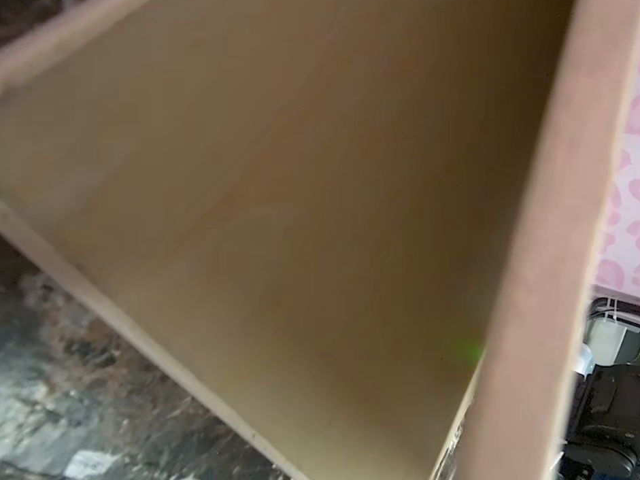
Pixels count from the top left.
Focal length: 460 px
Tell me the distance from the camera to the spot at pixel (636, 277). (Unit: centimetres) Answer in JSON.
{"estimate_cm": 64.7}
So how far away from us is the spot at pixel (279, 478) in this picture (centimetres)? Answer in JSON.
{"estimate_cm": 17.5}
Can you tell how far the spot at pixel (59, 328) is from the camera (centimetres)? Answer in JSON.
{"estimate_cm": 10.8}
